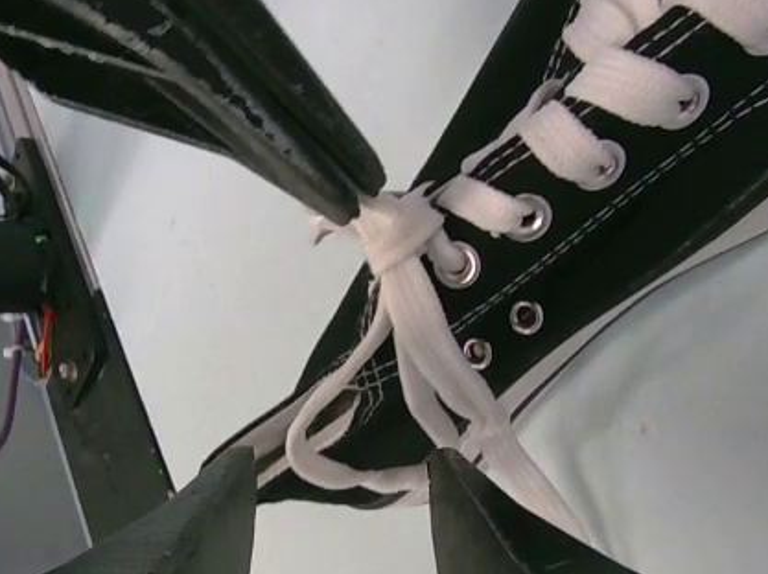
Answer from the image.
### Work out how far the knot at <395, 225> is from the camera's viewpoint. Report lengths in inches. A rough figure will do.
6 inches

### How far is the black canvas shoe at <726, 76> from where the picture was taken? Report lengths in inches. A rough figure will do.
5 inches

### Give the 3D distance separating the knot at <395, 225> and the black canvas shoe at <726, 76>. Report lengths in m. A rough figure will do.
0.06 metres

